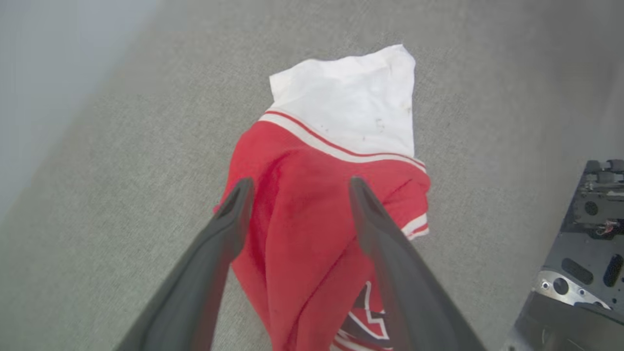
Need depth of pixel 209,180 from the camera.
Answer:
8.8 in
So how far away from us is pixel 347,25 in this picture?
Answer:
9.7 in
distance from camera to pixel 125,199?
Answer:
9.0 in
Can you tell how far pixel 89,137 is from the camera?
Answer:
10.2 in
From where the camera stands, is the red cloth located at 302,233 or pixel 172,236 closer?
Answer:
the red cloth located at 302,233
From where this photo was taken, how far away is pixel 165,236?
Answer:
8.5 in
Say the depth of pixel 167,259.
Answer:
8.3 in
